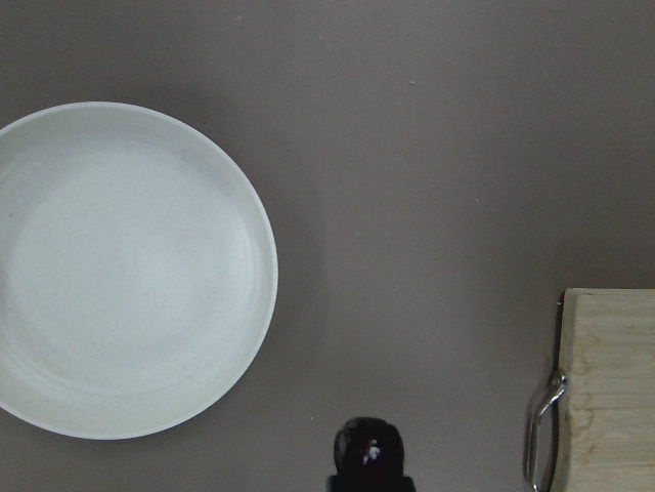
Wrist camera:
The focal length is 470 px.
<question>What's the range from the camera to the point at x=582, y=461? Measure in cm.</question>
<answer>approx. 34.1 centimeters</answer>
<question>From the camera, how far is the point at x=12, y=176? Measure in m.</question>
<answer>approx. 0.283 meters</answer>
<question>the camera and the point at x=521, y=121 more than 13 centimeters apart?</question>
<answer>yes</answer>
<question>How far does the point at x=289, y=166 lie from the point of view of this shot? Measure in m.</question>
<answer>approx. 0.315 meters</answer>
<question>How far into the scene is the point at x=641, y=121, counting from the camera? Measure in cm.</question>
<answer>approx. 34.4 centimeters</answer>
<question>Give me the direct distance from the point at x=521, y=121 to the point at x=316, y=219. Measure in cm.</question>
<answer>approx. 16.0 centimeters</answer>
